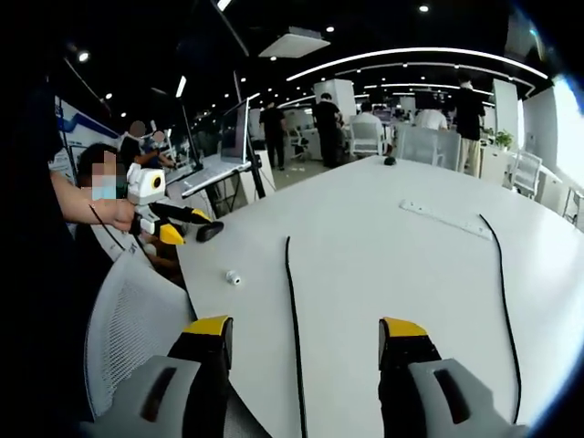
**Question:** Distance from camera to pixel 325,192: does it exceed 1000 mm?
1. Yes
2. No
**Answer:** 2

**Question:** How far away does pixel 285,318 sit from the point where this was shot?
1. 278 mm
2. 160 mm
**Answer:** 1

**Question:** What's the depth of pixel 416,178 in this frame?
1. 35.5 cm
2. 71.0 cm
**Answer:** 2

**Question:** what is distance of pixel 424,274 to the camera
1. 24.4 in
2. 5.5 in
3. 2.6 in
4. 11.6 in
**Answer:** 4

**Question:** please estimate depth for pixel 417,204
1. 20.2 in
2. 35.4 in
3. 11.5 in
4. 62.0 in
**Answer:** 1

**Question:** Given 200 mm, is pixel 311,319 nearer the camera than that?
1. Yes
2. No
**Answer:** 2

